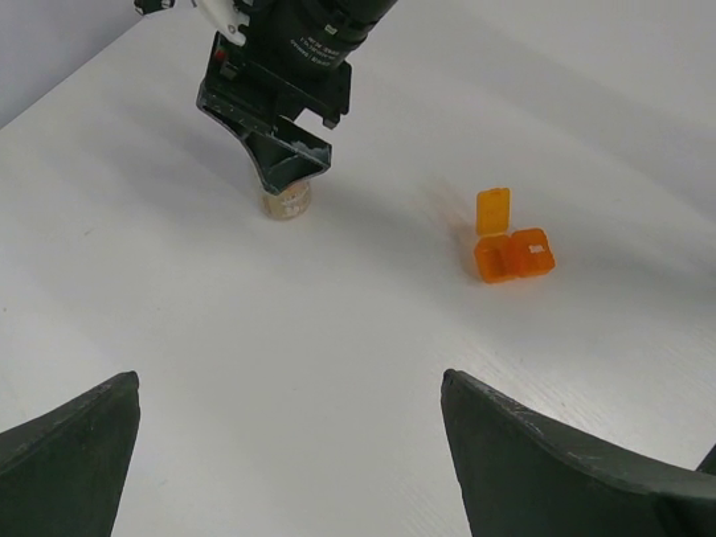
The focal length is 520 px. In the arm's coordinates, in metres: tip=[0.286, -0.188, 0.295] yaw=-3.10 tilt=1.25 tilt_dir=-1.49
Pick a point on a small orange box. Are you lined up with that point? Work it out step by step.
Small orange box: at (494, 201)
Going straight down, the gripper lands at: (330, 470)
Gap right in the picture: about 0.145 m
Gap up in the picture: about 0.212 m
Picture right, in the arm's axes = (cos(yaw), sin(yaw)) = (cos(-3.10), sin(-3.10)) = (-0.999, -0.042)
Picture up, in the arm's axes = (-sin(yaw), cos(yaw)) = (0.042, -0.999)
Move = gap right * picture right + gap up * picture up = 0.145 * (-0.999, -0.042) + 0.212 * (0.042, -0.999) = (-0.136, -0.218) m
Target = tip + move = (0.286, -0.188) + (-0.136, -0.218) = (0.150, -0.406) m
Length of the move = sqrt((-0.136)^2 + (-0.218)^2) = 0.257 m
Lined up (within 0.02 m)? 0.257 >= 0.02, so no
